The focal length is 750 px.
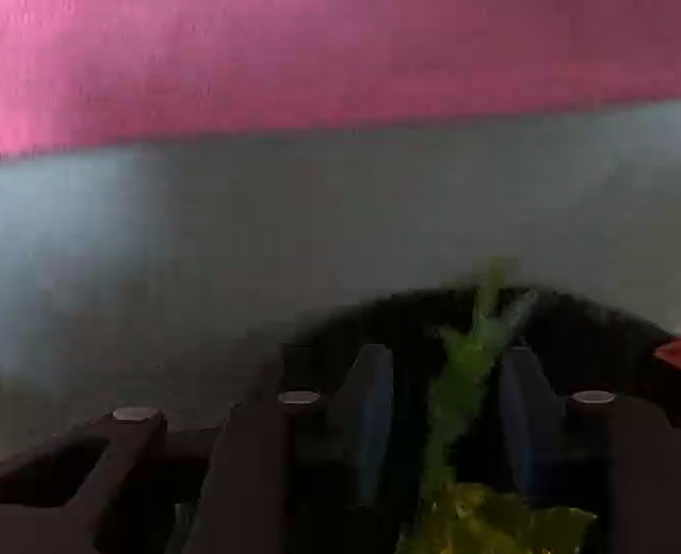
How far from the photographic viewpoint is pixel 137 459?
0.09m

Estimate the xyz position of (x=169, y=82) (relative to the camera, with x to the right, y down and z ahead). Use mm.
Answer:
(-37, -41, 156)

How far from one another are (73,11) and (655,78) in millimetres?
136

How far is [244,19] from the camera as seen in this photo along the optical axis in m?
0.15

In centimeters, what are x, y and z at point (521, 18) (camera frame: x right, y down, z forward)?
(3.8, -5.6, 15.4)

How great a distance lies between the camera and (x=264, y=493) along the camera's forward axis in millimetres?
81

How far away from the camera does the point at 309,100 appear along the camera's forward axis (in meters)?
0.17

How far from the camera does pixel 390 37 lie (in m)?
0.15

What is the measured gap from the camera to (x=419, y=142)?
0.23m

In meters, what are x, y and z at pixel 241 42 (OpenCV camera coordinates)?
(-0.021, -0.048, 0.152)

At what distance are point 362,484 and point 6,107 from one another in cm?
11.5

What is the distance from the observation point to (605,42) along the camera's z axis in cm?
16.1

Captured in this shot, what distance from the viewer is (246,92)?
161mm

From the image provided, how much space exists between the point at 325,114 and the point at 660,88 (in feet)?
0.27

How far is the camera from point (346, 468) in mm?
95
